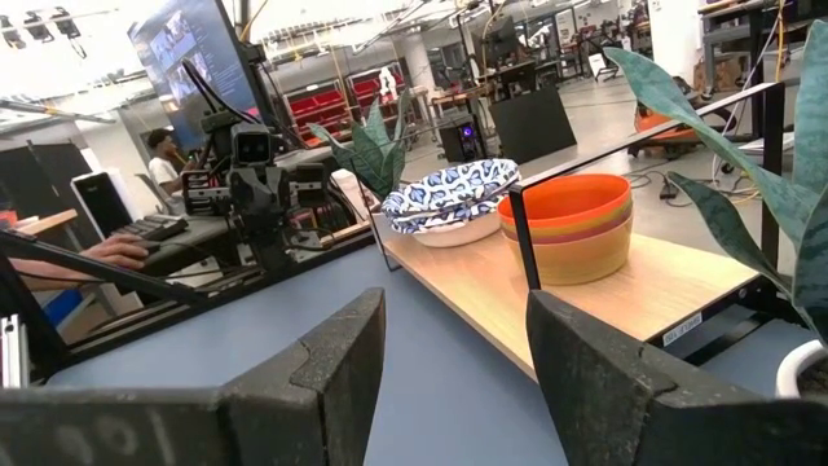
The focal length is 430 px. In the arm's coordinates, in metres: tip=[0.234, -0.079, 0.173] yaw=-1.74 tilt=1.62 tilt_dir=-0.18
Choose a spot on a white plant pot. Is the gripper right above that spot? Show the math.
White plant pot: pixel (809, 354)
Going straight down, the gripper lands: below the image
Gap right in the image ≈ 0.146 m
Gap up in the image ≈ 0.073 m
Image right, in the arm's axes = (cos(yaw), sin(yaw)) = (cos(-1.74), sin(-1.74)) = (-0.168, -0.986)
Image up, in the arm's axes = (-sin(yaw), cos(yaw)) = (0.986, -0.168)
Move = gap right · image right + gap up · image up = 0.146 · (-0.168, -0.986) + 0.073 · (0.986, -0.168) = (0.047, -0.156) m
Goal = tip + move = (0.234, -0.079) + (0.047, -0.156) = (0.281, -0.235) m
Distance to move = √(0.047² + (-0.156)²) = 0.163 m
Lined up (within 0.02 m)? 0.163 ≥ 0.02, so no
